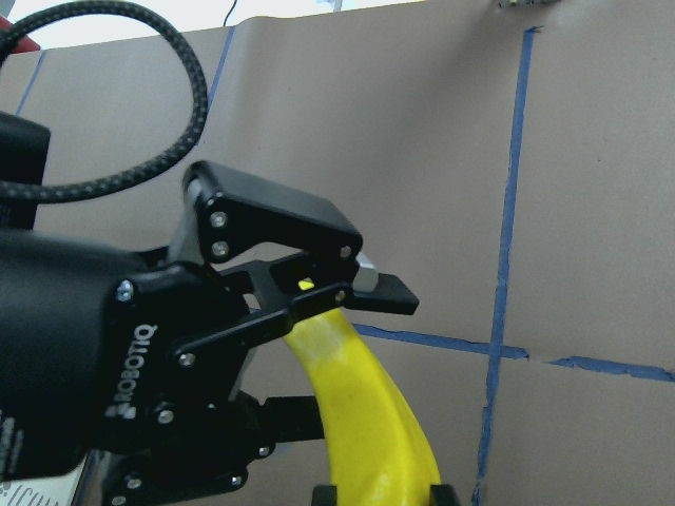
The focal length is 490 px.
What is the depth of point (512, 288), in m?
0.43
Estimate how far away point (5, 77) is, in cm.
87.7
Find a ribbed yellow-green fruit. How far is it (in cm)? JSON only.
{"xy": [383, 463], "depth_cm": 15.2}
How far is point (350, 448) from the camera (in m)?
0.16
